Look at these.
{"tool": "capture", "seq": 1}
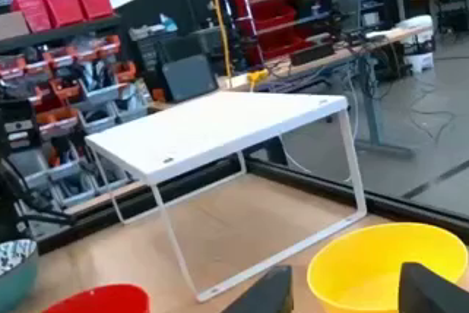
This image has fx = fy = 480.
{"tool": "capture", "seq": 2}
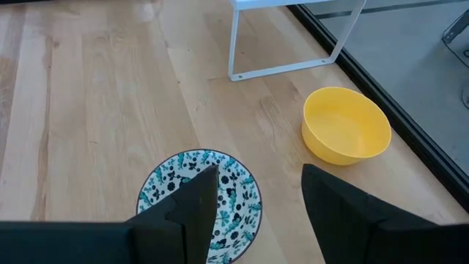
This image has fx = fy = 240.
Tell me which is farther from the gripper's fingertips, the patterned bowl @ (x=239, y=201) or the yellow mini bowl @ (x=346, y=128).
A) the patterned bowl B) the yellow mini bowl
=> B)
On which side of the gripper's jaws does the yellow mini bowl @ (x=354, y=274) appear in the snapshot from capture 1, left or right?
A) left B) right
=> B)
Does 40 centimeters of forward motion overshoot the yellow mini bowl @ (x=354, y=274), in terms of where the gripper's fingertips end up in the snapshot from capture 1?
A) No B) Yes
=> B)
